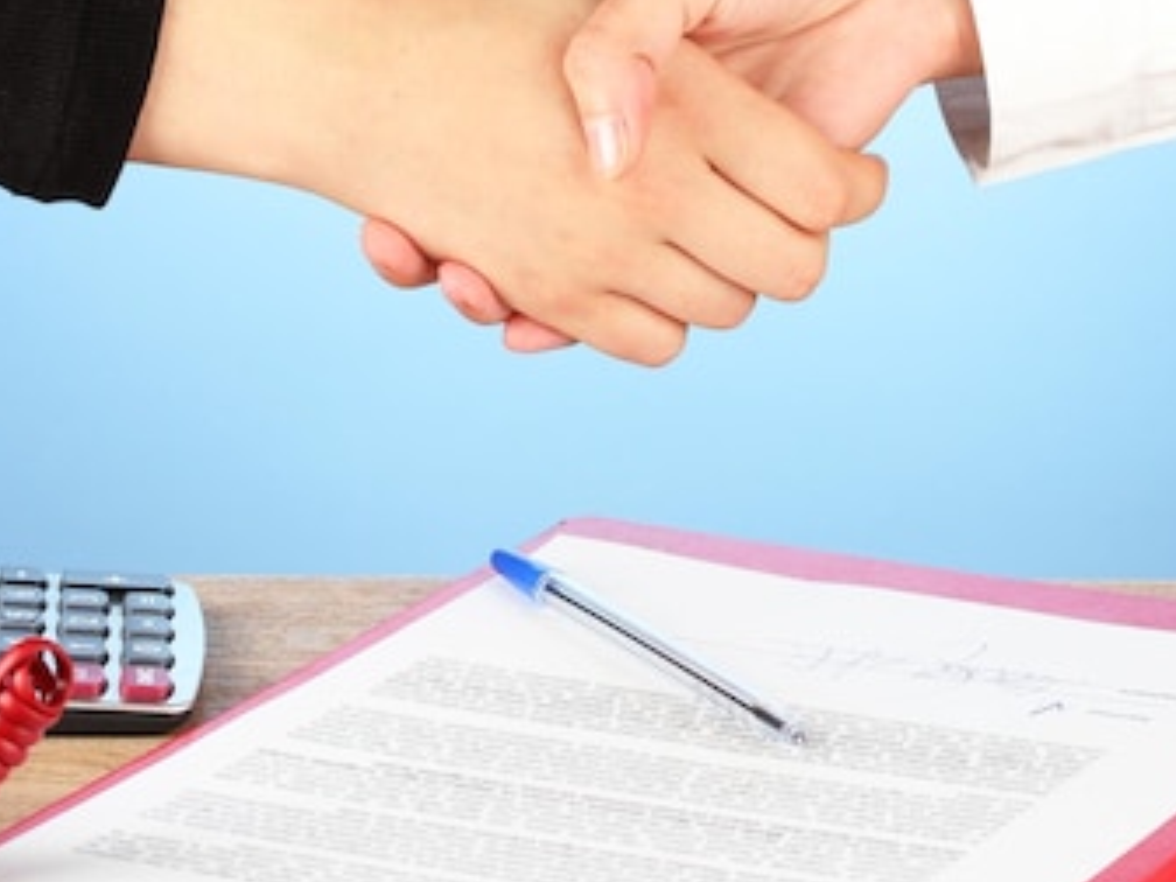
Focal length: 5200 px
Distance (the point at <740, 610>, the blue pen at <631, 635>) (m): 0.05
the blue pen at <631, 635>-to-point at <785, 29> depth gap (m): 0.25
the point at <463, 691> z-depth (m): 1.31
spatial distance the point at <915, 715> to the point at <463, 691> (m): 0.11
